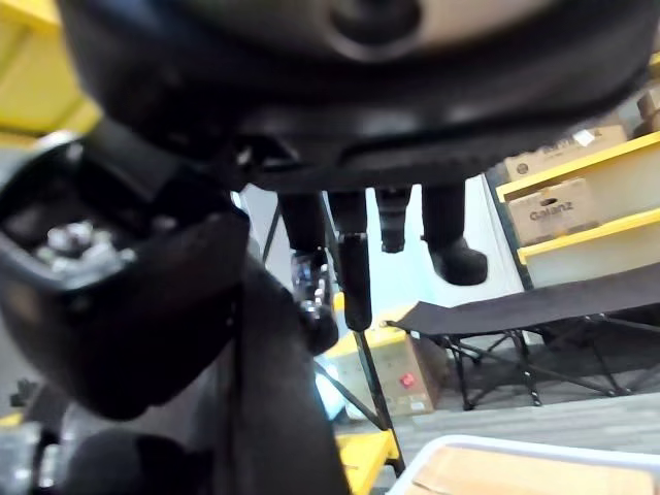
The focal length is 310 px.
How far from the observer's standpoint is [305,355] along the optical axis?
72 mm

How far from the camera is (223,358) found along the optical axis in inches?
2.74

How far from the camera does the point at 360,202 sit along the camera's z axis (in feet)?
0.383

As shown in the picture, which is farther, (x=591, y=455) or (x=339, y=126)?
(x=591, y=455)

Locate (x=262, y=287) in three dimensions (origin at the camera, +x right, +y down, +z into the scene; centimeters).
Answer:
(-1.9, 0.8, 7.8)

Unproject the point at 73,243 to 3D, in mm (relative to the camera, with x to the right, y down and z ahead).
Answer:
(-44, -2, 53)

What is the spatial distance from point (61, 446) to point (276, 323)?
0.066 m

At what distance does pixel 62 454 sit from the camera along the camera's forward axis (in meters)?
0.078

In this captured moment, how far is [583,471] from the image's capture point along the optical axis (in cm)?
33.3

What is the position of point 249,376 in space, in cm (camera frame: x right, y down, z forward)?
(-1.7, 2.4, 6.2)

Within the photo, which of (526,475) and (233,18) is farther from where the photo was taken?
(526,475)

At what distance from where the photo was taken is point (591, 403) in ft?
4.182

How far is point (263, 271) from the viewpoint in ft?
0.273

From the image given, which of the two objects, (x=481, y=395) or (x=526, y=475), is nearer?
(x=526, y=475)

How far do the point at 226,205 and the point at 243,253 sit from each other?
1.2 cm

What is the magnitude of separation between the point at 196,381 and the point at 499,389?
1855 mm

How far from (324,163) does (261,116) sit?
0.015 m

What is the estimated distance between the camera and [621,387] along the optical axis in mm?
1291

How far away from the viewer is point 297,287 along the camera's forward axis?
0.121m

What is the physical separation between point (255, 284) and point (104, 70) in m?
0.049

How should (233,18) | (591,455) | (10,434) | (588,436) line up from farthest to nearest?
1. (588,436)
2. (591,455)
3. (10,434)
4. (233,18)

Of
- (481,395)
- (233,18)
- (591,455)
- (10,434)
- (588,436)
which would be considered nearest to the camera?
(233,18)
